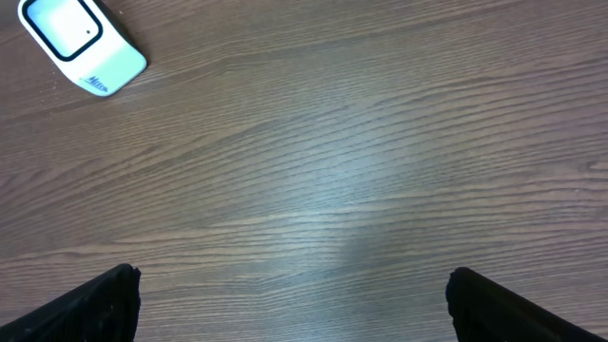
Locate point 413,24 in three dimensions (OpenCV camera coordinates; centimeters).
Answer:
(14.1, -18.3, 38.5)

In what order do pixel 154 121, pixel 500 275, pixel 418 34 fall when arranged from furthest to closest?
1. pixel 154 121
2. pixel 418 34
3. pixel 500 275

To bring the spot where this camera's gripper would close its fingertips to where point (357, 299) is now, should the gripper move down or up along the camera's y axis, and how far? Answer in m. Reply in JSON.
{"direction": "down", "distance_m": 0.115}

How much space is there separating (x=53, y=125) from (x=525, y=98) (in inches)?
25.18

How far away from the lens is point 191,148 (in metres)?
0.414

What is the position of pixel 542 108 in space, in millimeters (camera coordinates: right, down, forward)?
(275, -69, 348)

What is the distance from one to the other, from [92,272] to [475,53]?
0.570 meters

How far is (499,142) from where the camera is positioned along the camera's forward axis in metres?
0.351

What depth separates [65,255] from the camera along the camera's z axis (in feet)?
1.399

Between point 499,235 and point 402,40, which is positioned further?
point 402,40

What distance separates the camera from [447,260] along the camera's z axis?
0.344 metres

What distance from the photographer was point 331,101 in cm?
39.0

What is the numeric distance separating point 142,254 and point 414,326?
1.149 feet

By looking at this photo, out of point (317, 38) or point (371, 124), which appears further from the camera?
point (317, 38)

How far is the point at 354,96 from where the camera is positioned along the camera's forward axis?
1.266 feet

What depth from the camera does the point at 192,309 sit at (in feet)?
1.268

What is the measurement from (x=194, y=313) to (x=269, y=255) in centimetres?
12.3

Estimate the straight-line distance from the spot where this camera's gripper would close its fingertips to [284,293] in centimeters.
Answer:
29.8

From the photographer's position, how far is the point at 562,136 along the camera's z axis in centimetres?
34.1

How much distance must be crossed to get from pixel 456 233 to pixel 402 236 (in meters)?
0.059

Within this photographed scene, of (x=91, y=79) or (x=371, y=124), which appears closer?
(x=371, y=124)

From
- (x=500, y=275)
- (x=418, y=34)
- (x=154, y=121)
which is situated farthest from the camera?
(x=154, y=121)

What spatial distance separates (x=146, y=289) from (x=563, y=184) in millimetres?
514

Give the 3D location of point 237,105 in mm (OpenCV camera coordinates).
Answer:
(-86, -85, 411)

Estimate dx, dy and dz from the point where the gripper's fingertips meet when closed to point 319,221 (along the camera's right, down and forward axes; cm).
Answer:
(2.2, 2.8, 27.9)

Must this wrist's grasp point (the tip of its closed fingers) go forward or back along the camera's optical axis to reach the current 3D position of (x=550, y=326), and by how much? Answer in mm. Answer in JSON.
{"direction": "back", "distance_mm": 34}

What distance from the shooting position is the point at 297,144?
39.0cm
